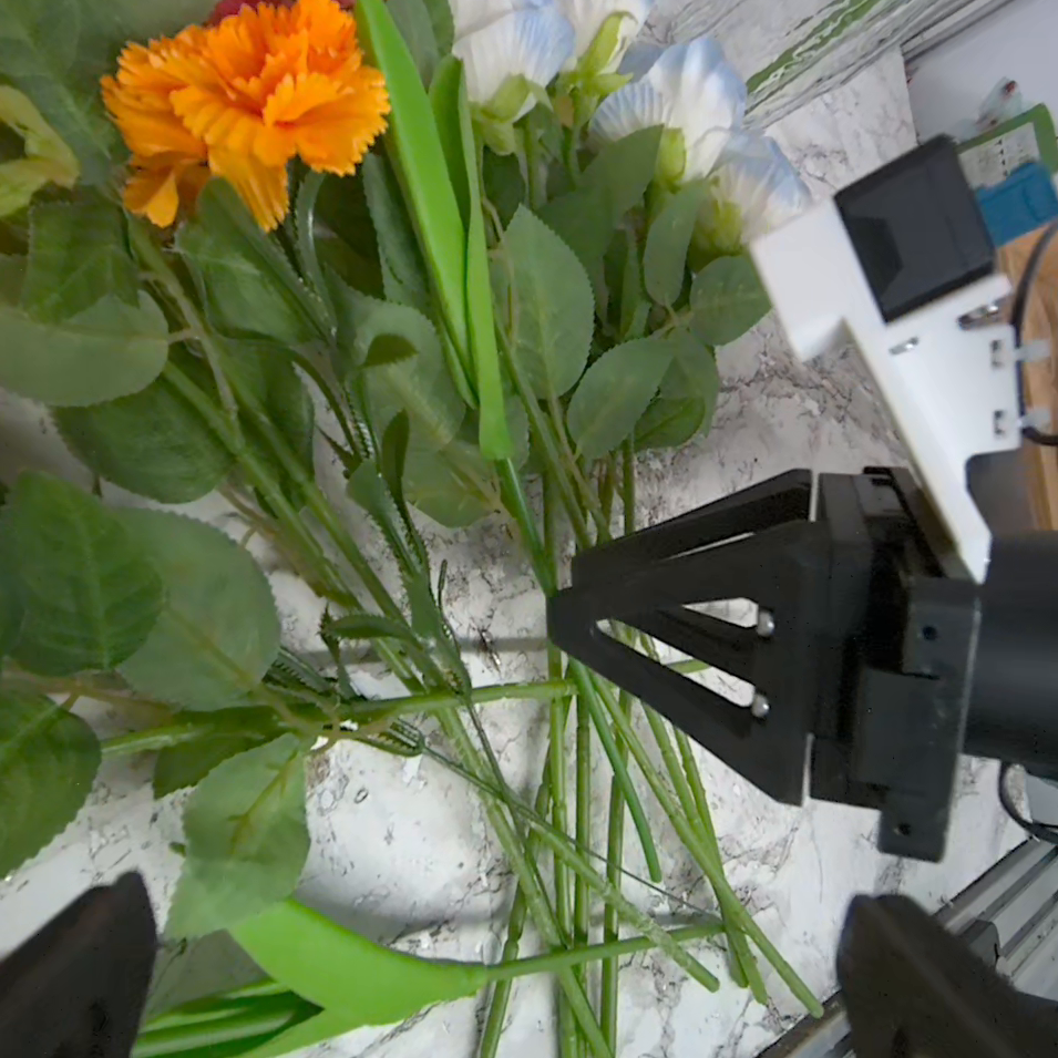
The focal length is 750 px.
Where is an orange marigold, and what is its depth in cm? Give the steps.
Pixel: (257, 91)
Opposite edges: (135, 157), (383, 78)
Span in the image = √((383 − 135)² + (157 − 78)²) = 260 px
Actual span ≈ 6.0 cm
Distance from the camera = focal length × actual span ÷ span in the image = 750 × 6.0 ÷ 260 = 17.3 cm
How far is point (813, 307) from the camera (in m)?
0.157
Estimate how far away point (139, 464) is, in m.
0.186
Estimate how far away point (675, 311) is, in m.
0.333
